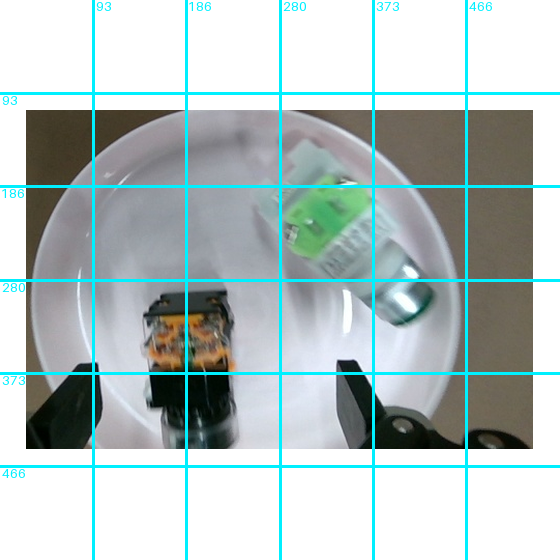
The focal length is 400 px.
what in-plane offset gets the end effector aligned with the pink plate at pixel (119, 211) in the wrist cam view Correction is 1.8 inches to the left and 2.5 inches up.
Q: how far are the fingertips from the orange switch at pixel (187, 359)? Around 0.5 inches to the orange switch at pixel (187, 359).
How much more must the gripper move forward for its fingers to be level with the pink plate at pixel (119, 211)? The pink plate at pixel (119, 211) is 1.0 inches ahead.
